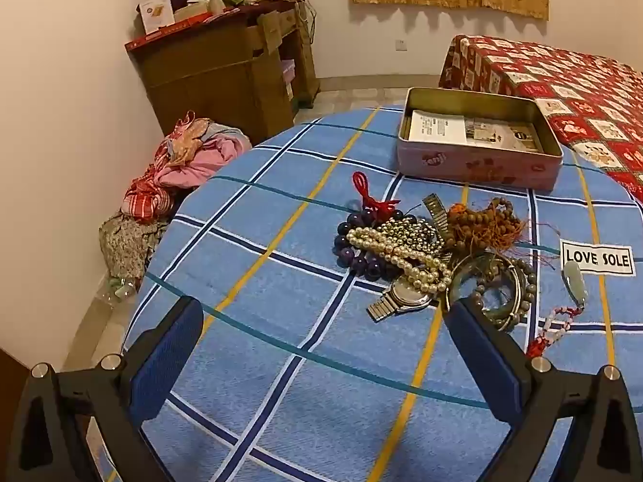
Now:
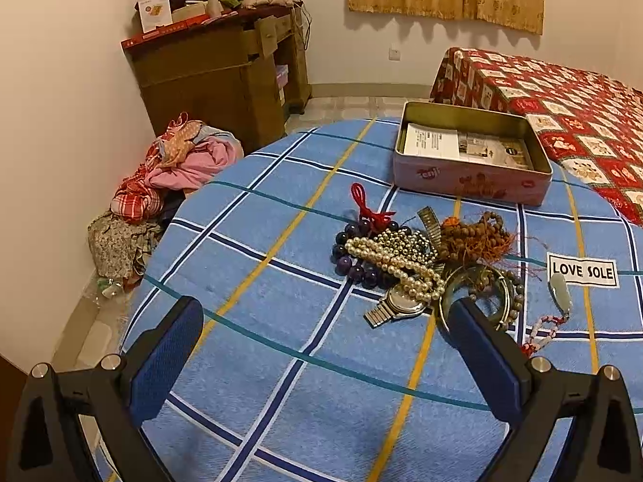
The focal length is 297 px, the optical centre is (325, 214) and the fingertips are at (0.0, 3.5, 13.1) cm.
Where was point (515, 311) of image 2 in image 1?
[527, 302]
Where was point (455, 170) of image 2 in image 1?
[462, 155]
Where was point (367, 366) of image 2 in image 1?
[369, 362]
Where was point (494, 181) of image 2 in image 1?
[502, 165]
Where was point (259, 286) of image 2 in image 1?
[259, 280]
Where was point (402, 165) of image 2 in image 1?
[407, 152]
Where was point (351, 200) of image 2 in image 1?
[354, 190]
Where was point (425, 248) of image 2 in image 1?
[431, 237]
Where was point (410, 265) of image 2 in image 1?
[414, 255]
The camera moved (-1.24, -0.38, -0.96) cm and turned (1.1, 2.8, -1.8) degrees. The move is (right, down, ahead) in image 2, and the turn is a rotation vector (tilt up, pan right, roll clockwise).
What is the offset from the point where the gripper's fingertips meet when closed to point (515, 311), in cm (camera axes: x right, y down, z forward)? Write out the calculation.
In image 1: (527, 302)
Lens distortion: too large to triangulate
Estimated depth ~ 19.6 cm
Right of the camera ~ 15.5 cm
Down from the camera ~ 7.9 cm
Offset = (right, down, depth) - fingertips = (15.5, 7.9, 19.6) - (0.0, 3.5, 13.1) = (15.5, 4.4, 6.5) cm
Is that point where the fingertips would close? no
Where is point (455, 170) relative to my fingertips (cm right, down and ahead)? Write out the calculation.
In image 1: (462, 155)
Lens distortion: too large to triangulate
Estimated depth ~ 30.7 cm
Right of the camera ~ 14.6 cm
Down from the camera ~ -5.0 cm
Offset = (right, down, depth) - fingertips = (14.6, -5.0, 30.7) - (0.0, 3.5, 13.1) = (14.6, -8.5, 17.6) cm
Is that point where the fingertips would close? no
